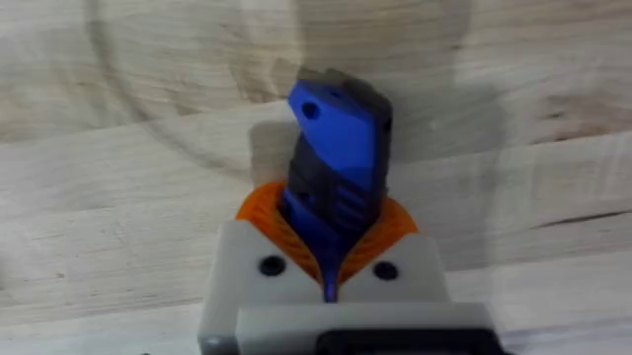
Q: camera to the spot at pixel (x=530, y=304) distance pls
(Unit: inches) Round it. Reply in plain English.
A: Along the camera's viewing axis, the spot at pixel (x=530, y=304) is 10 inches out.
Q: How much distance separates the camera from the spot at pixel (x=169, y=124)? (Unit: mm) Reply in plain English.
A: From the lens, the spot at pixel (x=169, y=124) is about 174 millimeters away.
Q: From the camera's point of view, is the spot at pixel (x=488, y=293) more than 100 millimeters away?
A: Yes
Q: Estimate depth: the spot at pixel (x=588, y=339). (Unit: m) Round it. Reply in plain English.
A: The spot at pixel (x=588, y=339) has a depth from the camera of 0.29 meters.
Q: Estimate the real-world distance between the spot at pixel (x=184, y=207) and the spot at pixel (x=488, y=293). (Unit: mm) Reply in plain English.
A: The spot at pixel (x=184, y=207) and the spot at pixel (x=488, y=293) are 211 millimeters apart.
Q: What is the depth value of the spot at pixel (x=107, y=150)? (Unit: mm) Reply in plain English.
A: The camera is separated from the spot at pixel (x=107, y=150) by 181 millimeters.
